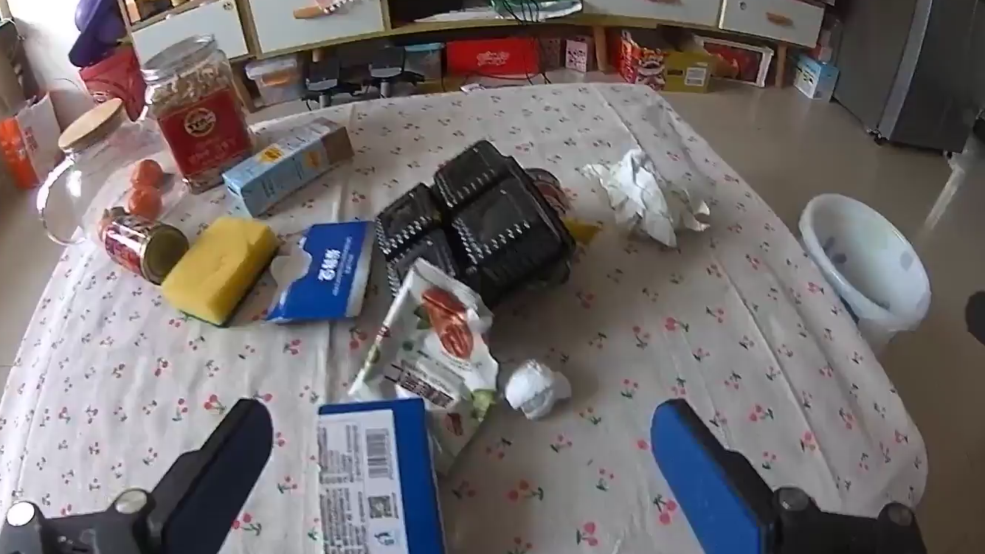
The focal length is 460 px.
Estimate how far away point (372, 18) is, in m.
1.068
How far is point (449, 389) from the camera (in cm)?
25.2
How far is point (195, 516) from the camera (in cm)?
6.8
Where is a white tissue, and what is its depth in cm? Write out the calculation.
Pixel: (534, 386)
Opposite edges: (512, 406), (557, 372)
Size in pixels = √((557 − 512)² + (406 − 372)²) = 56 px
Physical size ≈ 3.2 cm
Depth = focal length × physical size / size in pixels = 460 × 3.2 / 56 = 26.3 cm
